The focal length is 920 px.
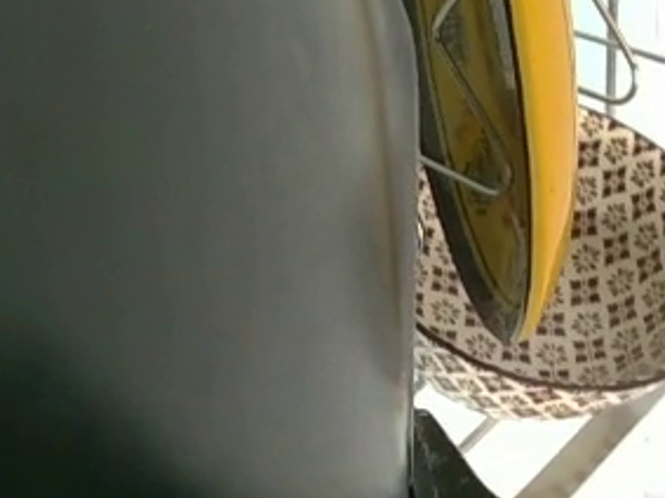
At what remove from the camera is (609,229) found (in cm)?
29.5

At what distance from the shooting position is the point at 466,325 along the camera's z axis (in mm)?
241

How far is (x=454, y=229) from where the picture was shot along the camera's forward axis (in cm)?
24.6

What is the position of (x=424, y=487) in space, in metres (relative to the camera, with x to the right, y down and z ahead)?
(0.010, 0.027, 0.103)

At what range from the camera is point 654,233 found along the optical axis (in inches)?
11.19

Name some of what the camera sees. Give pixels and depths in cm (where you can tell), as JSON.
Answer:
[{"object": "patterned bowl", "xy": [635, 283], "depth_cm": 27.8}, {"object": "dark square plate", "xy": [499, 50]}]

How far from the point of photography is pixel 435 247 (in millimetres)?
252

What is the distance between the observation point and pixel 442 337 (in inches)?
9.32

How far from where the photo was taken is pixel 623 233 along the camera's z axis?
29.1 cm

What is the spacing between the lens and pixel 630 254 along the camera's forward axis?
28.7 cm

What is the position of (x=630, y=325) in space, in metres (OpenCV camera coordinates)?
(0.086, 0.022, 0.263)
